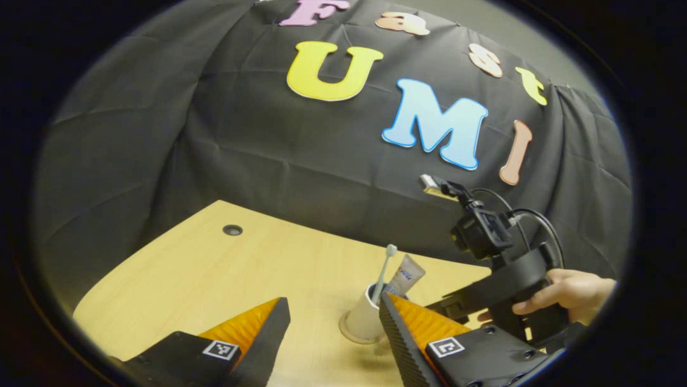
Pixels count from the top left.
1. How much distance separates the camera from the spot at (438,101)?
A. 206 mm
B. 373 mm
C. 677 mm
C
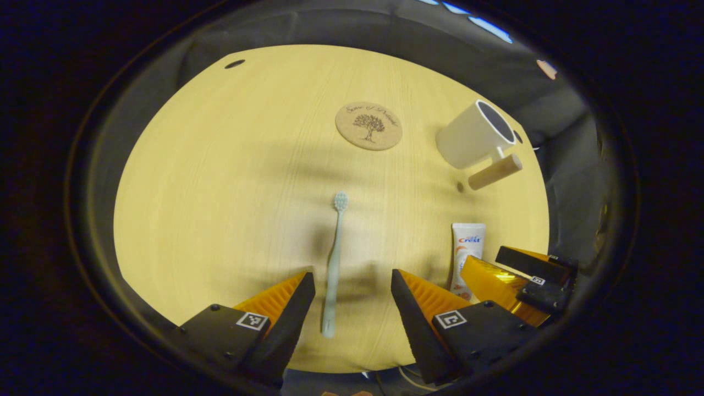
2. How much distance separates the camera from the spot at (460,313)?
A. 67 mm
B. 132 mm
A
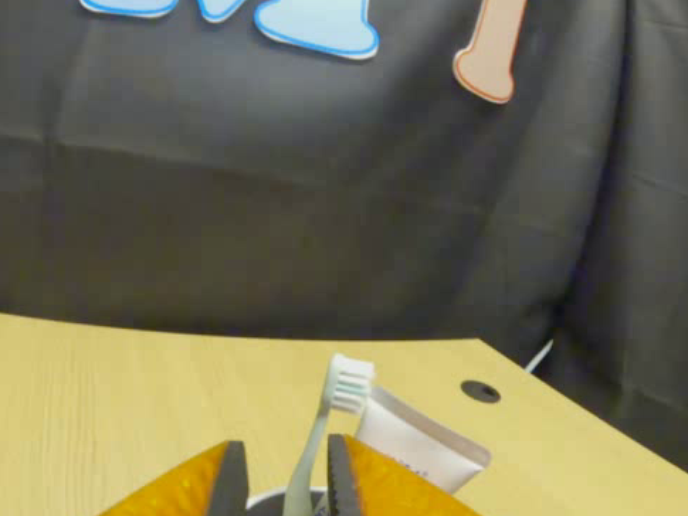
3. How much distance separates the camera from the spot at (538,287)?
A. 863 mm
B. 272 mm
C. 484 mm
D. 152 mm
A
